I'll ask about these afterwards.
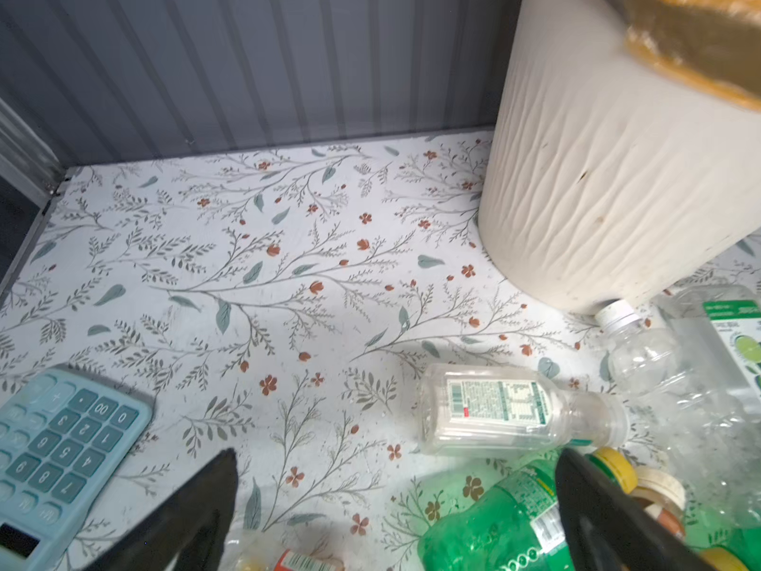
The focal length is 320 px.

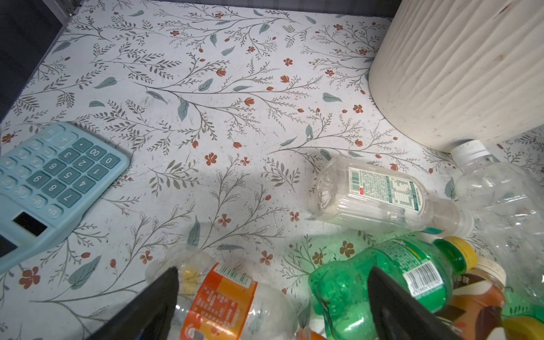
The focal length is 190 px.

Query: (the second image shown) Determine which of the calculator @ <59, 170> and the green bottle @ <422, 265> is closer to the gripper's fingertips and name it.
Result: the green bottle
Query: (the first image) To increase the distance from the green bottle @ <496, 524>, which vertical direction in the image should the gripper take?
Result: up
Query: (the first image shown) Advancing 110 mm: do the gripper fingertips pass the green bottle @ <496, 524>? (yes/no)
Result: yes
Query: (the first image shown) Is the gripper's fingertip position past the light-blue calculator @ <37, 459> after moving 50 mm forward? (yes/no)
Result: no
